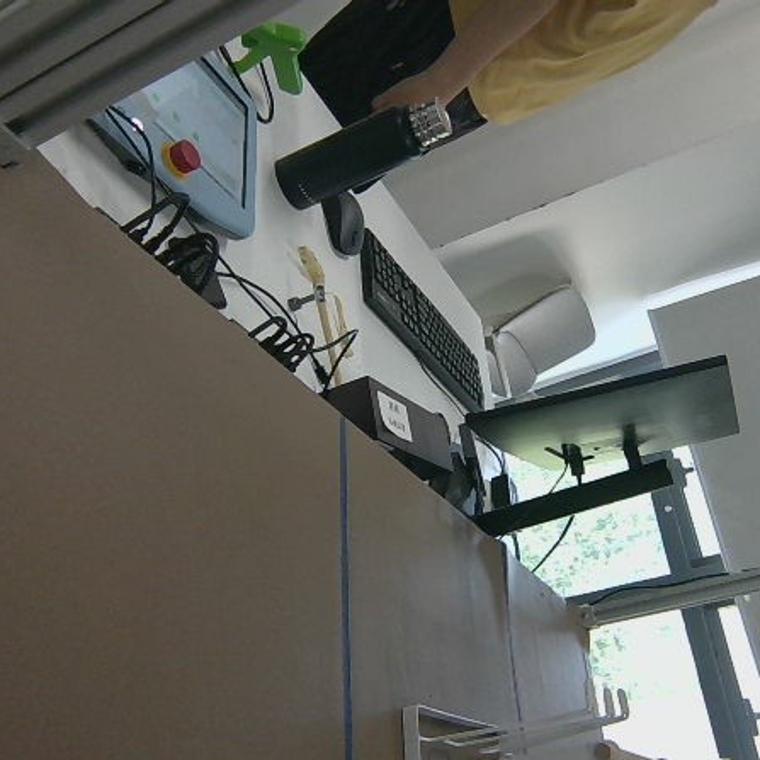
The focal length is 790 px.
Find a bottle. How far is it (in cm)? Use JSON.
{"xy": [352, 157], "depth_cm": 98.6}
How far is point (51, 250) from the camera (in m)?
0.461
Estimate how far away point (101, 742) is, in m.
0.391
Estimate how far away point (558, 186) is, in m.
2.225
